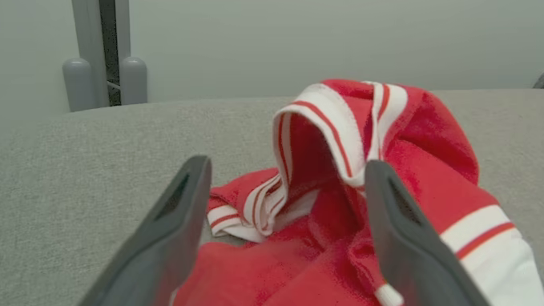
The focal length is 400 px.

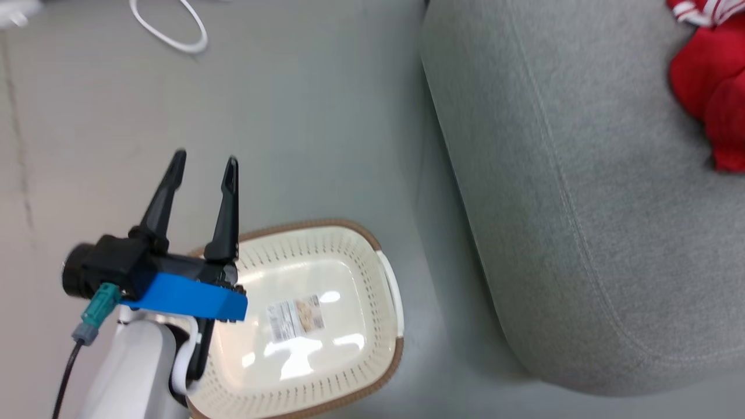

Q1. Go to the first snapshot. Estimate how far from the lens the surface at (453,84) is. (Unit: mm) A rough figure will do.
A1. about 902 millimetres

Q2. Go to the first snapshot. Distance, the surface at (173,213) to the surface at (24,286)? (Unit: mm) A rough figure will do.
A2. about 176 millimetres

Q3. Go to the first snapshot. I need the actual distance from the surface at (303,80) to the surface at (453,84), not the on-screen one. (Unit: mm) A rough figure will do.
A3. about 399 millimetres

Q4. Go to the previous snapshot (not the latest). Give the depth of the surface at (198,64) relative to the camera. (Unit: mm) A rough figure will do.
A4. about 651 millimetres

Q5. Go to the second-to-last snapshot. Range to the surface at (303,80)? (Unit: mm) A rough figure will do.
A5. about 746 millimetres

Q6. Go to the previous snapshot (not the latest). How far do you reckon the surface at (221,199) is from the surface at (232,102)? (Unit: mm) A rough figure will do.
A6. about 153 millimetres

